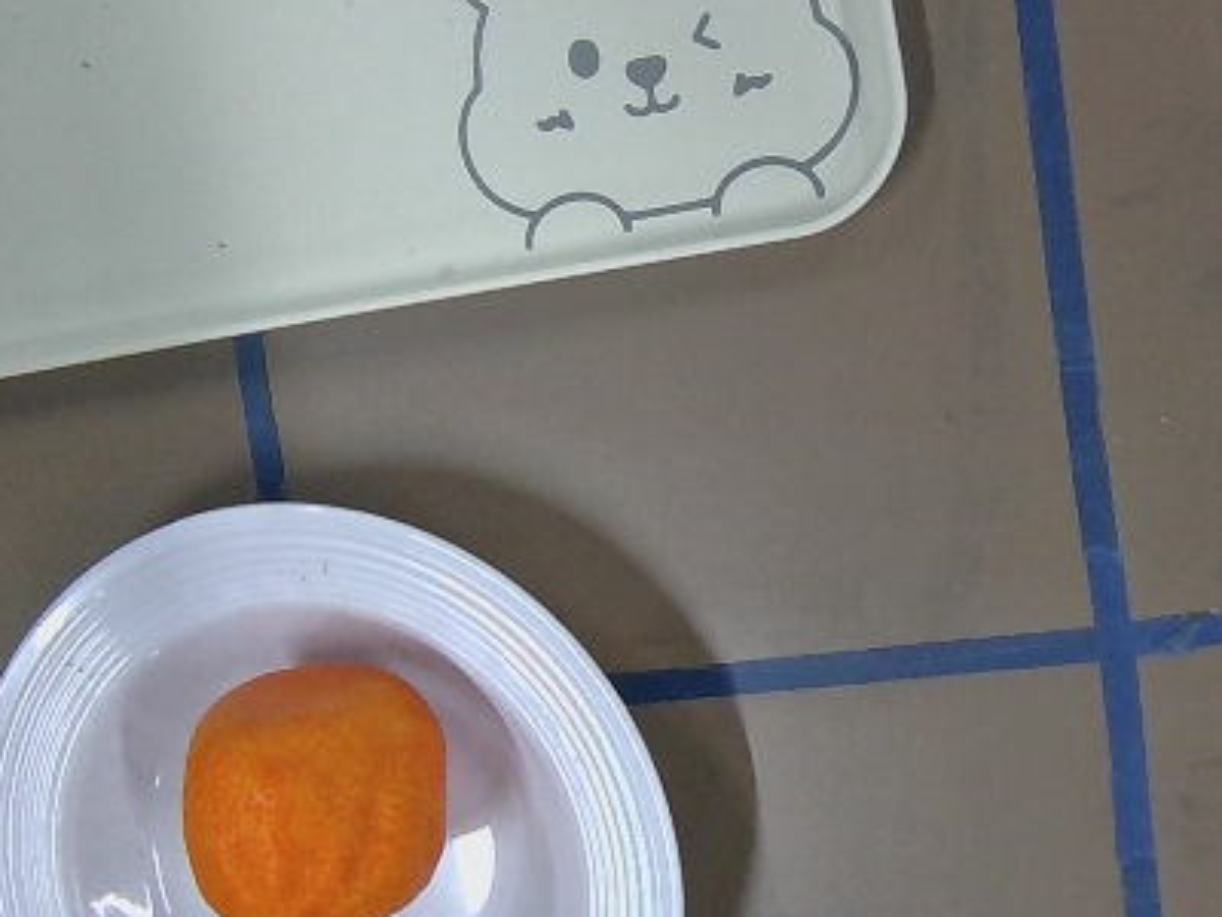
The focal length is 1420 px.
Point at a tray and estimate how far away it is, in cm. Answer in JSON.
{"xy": [224, 41], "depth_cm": 42.0}
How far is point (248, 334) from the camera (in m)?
0.432
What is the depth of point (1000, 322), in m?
0.394
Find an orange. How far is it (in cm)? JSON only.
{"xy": [319, 759], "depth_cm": 37.7}
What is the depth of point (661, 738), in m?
0.427
